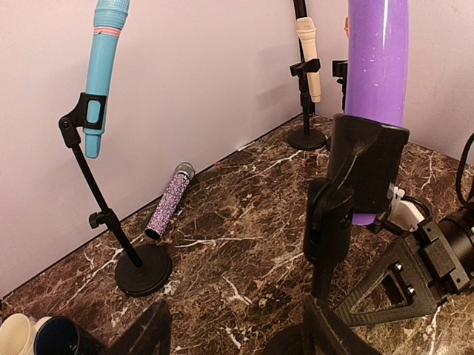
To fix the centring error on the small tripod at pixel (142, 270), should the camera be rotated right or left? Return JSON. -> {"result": "left"}
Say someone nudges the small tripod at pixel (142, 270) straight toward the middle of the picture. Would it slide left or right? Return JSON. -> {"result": "right"}
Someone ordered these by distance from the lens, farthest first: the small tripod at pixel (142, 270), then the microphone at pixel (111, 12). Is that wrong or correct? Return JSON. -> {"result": "correct"}
